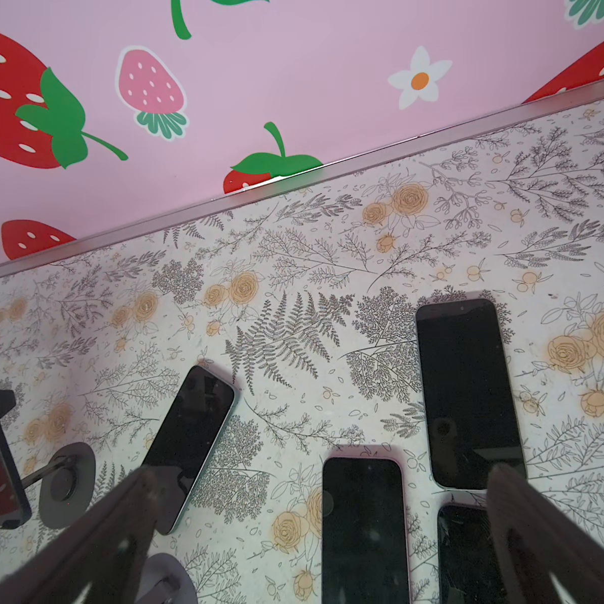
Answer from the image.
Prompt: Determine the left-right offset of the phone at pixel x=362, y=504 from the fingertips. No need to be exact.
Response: Right by 3 cm.

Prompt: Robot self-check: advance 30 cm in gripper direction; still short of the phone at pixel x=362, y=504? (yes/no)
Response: No.

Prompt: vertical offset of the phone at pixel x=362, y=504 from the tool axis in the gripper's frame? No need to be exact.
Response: Down by 19 cm.

